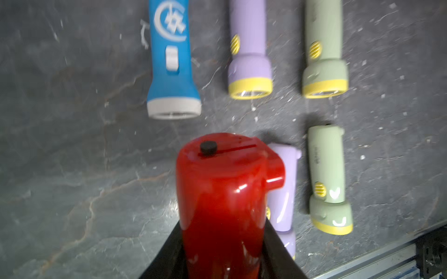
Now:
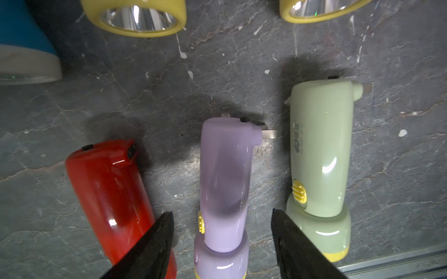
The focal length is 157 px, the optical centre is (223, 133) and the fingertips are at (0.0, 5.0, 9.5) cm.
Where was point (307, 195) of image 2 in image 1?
[326, 189]
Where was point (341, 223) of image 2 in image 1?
[346, 205]
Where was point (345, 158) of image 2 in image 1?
[342, 167]
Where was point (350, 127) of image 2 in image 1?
[341, 149]
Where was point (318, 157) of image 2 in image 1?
[329, 165]
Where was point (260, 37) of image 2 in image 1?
[290, 103]
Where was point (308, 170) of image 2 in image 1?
[324, 173]
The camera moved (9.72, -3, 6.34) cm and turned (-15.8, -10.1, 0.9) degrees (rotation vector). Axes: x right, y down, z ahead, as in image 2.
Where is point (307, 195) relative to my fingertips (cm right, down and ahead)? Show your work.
Same point in image 1: (326, 189)
Lens distortion: small
Corrected for the turn = (326, 189) rotated by (15.8, 10.1, -0.9) degrees = (364, 146)
Shift in x = 364 - 307 = 57 px
Pixels from centre = 364 - 223 = 141 px
Depth = (focal length * move right - pixels from centre * move ahead) / shift = (157 * 9.72 - 141 * 6.34) / 57 = (1526.04 - 893.94) / 57 = 632.1 / 57 = 11.1 cm
Right of the camera ~ 6.0 cm
Down from the camera ~ 4.2 cm
From the fingertips = (right, down, depth) - fingertips = (6.0, 4.2, 11.1) - (0.0, 5.0, 9.5) = (6.0, -0.8, 1.6) cm
Would the fingertips close on that exact spot? no
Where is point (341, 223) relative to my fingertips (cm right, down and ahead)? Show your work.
Same point in image 1: (346, 205)
Lens distortion: small
Corrected for the turn = (346, 205) rotated by (15.8, 10.1, -0.9) degrees = (385, 163)
Shift in y = 163 - 223 = -60 px
Pixels from centre = 163 - 133 = 30 px
Depth = (focal length * move down - pixels from centre * move ahead) / shift = (157 * (-3) - 30 * 6.34) / (-60) = (-471 - 190.2) / (-60) = -661.2 / (-60) = 11.0 cm
Right of the camera ~ 8.4 cm
Down from the camera ~ 6.0 cm
From the fingertips = (right, down, depth) - fingertips = (8.4, 6.0, 11.0) - (0.0, 5.0, 9.5) = (8.4, 1.0, 1.5) cm
Would the fingertips close on that exact spot? no
